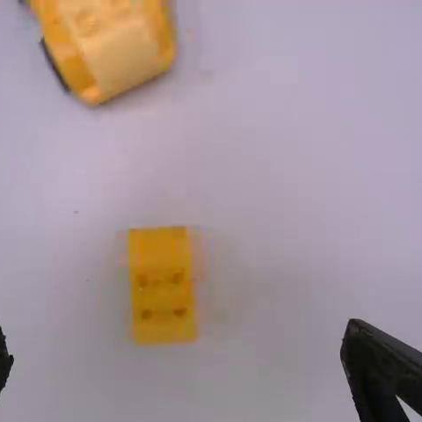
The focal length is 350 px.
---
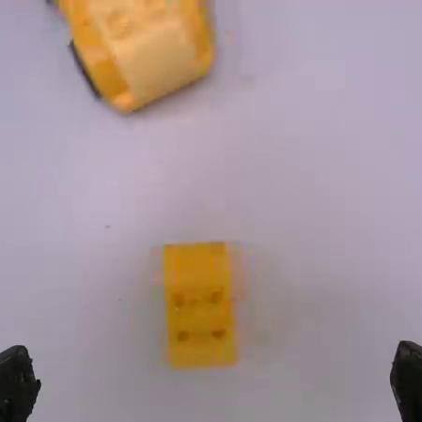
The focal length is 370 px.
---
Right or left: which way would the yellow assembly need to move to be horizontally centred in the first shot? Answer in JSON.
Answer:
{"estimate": "right"}
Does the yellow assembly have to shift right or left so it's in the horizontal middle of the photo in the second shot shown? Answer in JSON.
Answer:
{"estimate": "right"}
